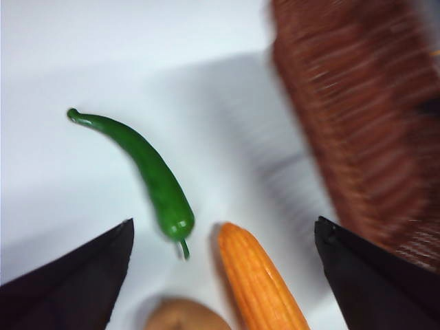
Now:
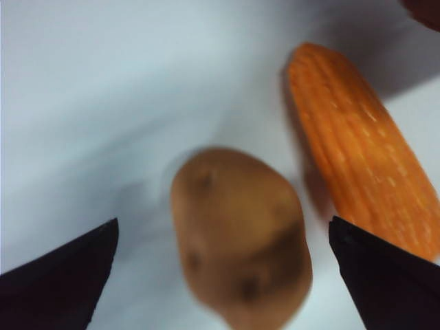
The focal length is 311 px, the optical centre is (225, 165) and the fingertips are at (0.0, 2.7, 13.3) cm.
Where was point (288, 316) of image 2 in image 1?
out of view
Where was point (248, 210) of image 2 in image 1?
out of view
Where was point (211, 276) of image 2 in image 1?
out of view
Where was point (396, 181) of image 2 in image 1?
[287, 318]
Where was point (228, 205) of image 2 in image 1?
out of view
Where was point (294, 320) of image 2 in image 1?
out of view
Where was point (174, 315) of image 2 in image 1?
out of view
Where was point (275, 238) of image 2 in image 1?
out of view
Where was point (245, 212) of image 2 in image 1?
out of view
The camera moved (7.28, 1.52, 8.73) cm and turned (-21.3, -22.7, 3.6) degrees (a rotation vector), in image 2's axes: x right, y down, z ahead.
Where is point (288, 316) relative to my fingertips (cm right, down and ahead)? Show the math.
Same point in image 1: out of view, so can't triangulate
Depth ≈ 14.0 cm
Right of the camera = (x − centre x) × depth ÷ focal length = (288 − 225) × 14.0 ÷ 311 = 2.8 cm
Down from the camera = (y − centre y) × depth ÷ focal length = (316 − 165) × 14.0 ÷ 311 = 6.8 cm
From the fingertips = (right, down, depth) − fingertips = (2.8, 6.8, 14.0) − (0.0, 2.7, 13.3) = (2.8, 4.1, 0.7) cm
Would closing now pinch that exact spot? no
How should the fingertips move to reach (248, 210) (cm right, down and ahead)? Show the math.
Same point in image 1: out of view, so can't triangulate
Depth ≈ 14.0 cm
Right of the camera = (x − centre x) × depth ÷ focal length = (248 − 225) × 14.0 ÷ 311 = 1.0 cm
Down from the camera = (y − centre y) × depth ÷ focal length = (210 − 165) × 14.0 ÷ 311 = 2.0 cm
From the fingertips = (right, down, depth) − fingertips = (1.0, 2.0, 14.0) − (0.0, 2.7, 13.3) = (1.0, -0.7, 0.7) cm
Would closing now pinch that exact spot? maybe
